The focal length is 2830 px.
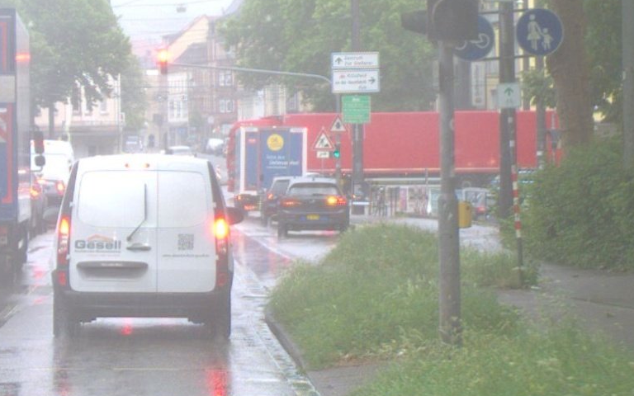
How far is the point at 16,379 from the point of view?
1540 inches

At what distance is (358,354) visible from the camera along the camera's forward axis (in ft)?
76.8

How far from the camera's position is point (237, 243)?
26923mm

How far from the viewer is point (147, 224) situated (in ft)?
88.1

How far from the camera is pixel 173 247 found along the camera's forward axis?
2684 cm

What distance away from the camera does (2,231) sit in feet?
128

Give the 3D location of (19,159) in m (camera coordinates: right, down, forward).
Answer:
(-4.12, -0.53, 39.10)

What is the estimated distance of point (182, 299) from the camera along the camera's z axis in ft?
88.1

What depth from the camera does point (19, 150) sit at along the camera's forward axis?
128 ft

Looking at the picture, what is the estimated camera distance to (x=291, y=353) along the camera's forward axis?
26.8 m
